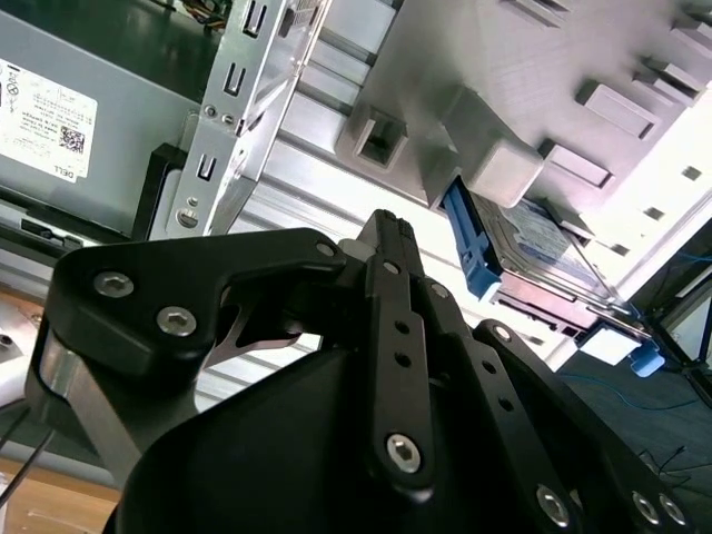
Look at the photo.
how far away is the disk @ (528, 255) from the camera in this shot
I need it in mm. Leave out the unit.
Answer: 249
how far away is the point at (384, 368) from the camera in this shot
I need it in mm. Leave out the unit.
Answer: 80
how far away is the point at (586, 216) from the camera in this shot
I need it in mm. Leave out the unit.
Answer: 364
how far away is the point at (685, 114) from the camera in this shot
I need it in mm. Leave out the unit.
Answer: 325
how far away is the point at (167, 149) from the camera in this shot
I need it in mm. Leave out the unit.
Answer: 185
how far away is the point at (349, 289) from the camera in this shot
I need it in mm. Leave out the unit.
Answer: 113
